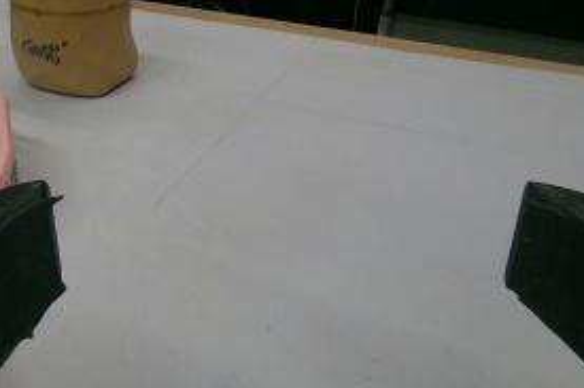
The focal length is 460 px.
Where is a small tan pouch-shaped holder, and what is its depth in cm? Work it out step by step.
Pixel: (71, 9)
Endpoints: (10, 31), (129, 21)
Span in pixels = sqrt((129 - 10)^2 + (31 - 21)^2) = 119 px
Physical span: about 7.7 cm
Depth = focal length * physical span / span in pixels = 460 * 7.7 / 119 = 29.8 cm
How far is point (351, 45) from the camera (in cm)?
41.5
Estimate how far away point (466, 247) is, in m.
0.200
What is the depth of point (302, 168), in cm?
24.9
